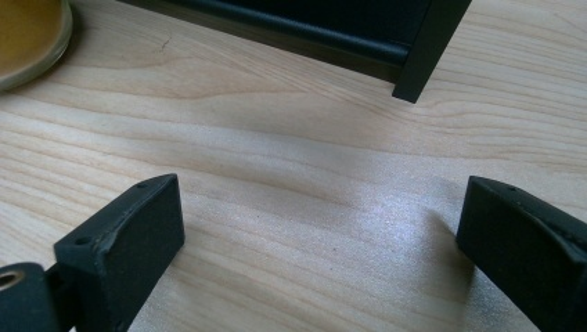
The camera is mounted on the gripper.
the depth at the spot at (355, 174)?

The estimated depth of the spot at (355, 174) from the camera is 3.9 inches.

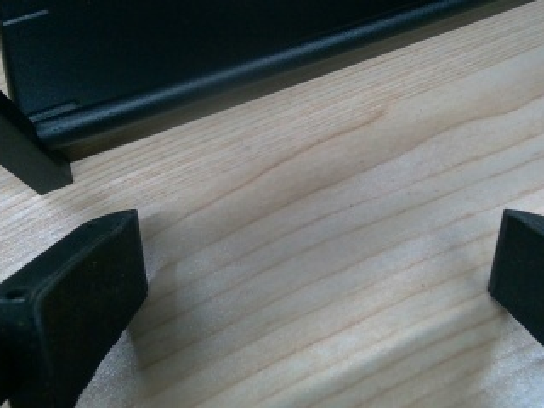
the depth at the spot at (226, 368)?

The estimated depth of the spot at (226, 368) from the camera is 3.1 inches.

